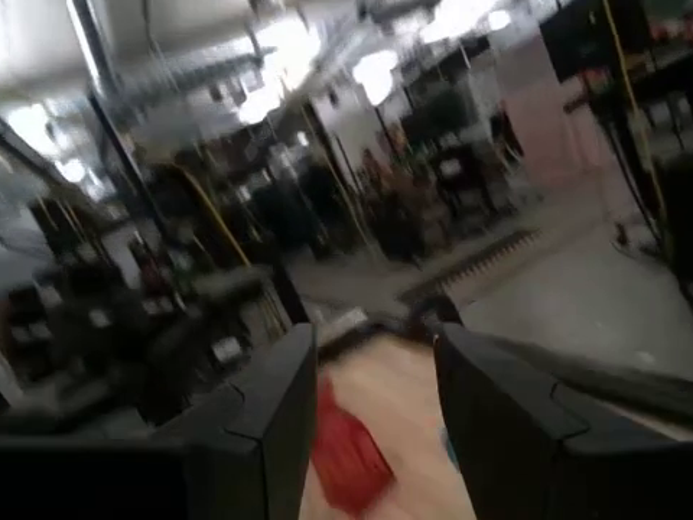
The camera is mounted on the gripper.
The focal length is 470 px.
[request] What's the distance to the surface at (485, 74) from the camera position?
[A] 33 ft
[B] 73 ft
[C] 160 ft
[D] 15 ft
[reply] D
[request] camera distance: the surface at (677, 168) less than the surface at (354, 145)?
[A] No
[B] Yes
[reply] B
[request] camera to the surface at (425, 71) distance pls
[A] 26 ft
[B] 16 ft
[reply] B
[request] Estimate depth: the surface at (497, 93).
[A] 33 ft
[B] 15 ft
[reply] B
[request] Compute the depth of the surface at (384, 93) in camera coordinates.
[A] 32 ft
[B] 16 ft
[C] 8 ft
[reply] B
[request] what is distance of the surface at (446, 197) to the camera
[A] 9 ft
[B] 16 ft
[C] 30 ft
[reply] B
